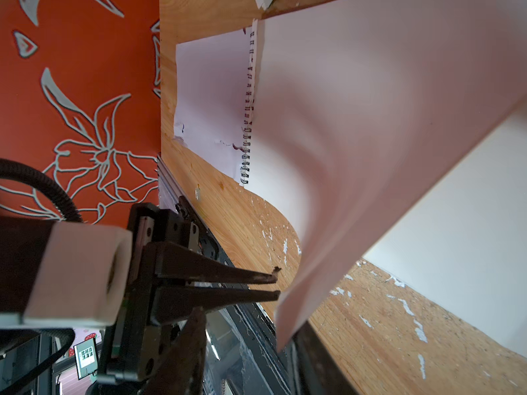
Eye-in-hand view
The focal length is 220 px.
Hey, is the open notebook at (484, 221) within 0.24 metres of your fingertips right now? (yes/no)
Yes

